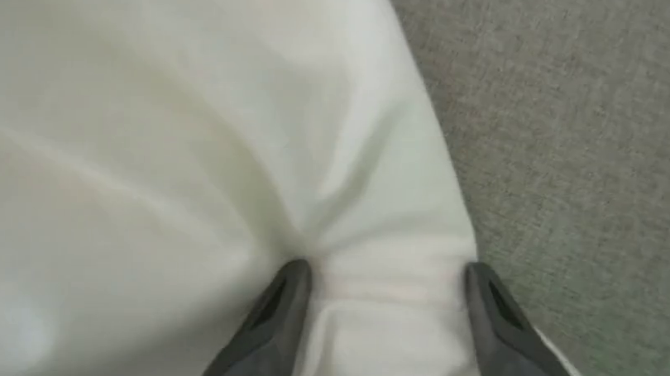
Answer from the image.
**Question:** What is the depth value of pixel (236, 13)? Report lengths in mm.
**Answer:** The camera is 117 mm from pixel (236, 13).

**Question:** What is the depth value of pixel (612, 154)? Report lengths in mm.
**Answer:** The camera is 110 mm from pixel (612, 154).

**Question:** What is the depth value of pixel (501, 112)? Report lengths in mm.
**Answer:** The camera is 114 mm from pixel (501, 112).

